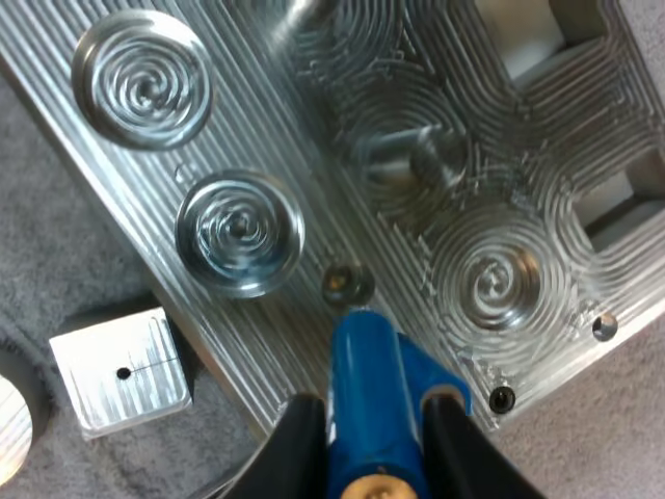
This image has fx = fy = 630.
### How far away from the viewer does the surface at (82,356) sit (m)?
~0.222 m

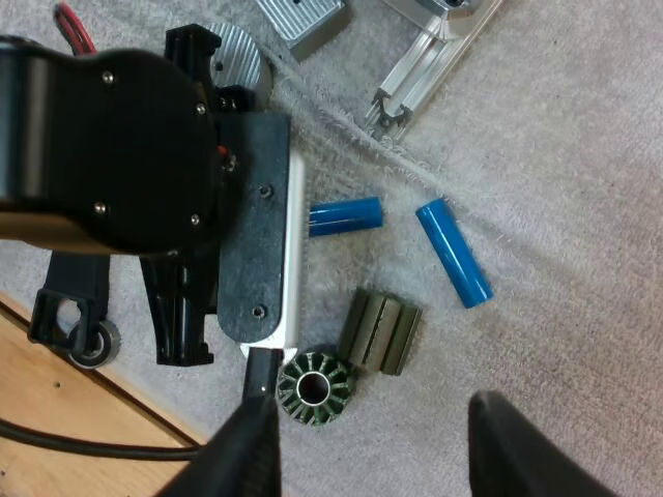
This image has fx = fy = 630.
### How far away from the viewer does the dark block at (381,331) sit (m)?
~0.341 m

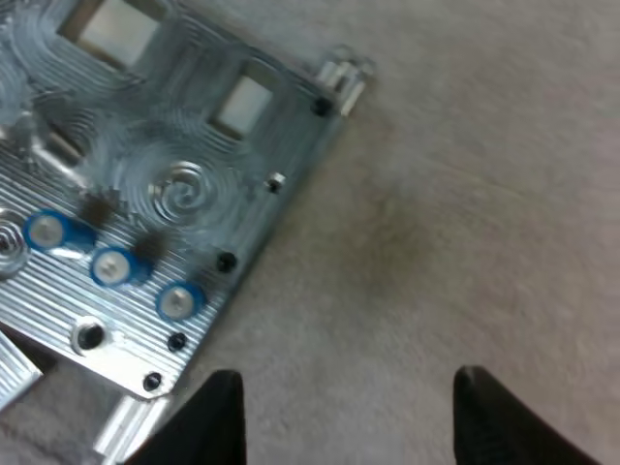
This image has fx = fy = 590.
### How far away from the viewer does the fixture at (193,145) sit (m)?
~0.298 m

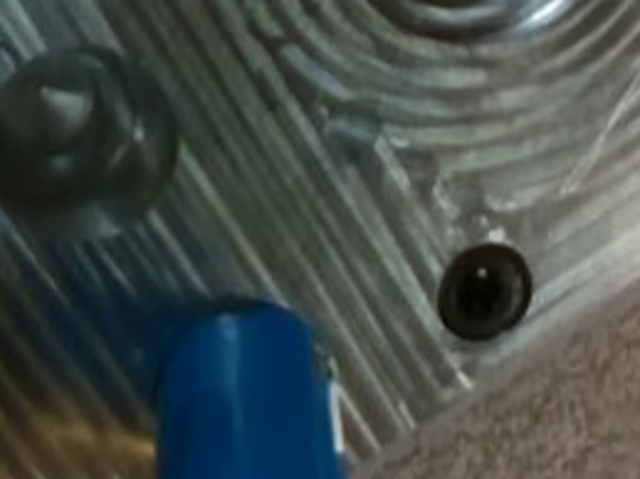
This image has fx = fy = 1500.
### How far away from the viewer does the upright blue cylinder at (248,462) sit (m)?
~0.118 m

